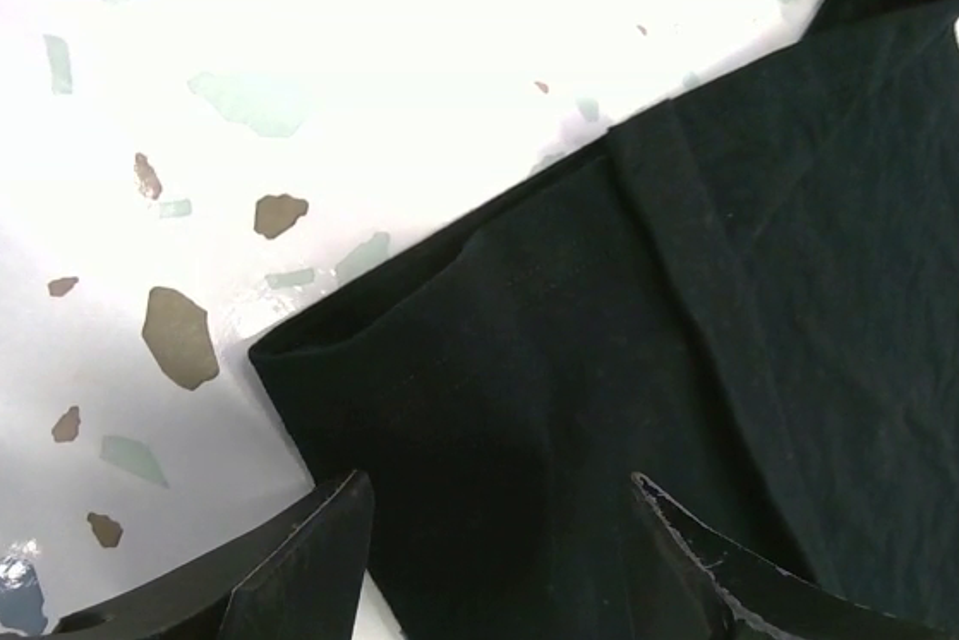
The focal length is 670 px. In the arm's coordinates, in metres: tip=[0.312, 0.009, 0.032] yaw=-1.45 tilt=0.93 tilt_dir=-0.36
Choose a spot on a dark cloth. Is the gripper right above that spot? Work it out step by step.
Dark cloth: at (760, 302)
Going straight down, the gripper lands at: (456, 474)
Gap right in the picture: about 0.116 m
Gap up in the picture: about 0.046 m
Picture right, in the arm's axes = (cos(yaw), sin(yaw)) = (cos(-1.45), sin(-1.45)) = (0.121, -0.993)
Picture up, in the arm's axes = (-sin(yaw), cos(yaw)) = (0.993, 0.121)
Move = gap right * picture right + gap up * picture up = 0.116 * (0.121, -0.993) + 0.046 * (0.993, 0.121) = (0.060, -0.110) m
Target = tip + move = (0.312, 0.009) + (0.060, -0.110) = (0.372, -0.101) m
Length of the move = sqrt(0.060^2 + (-0.110)^2) = 0.125 m
Lined up (within 0.02 m)? 0.125 >= 0.02, so no
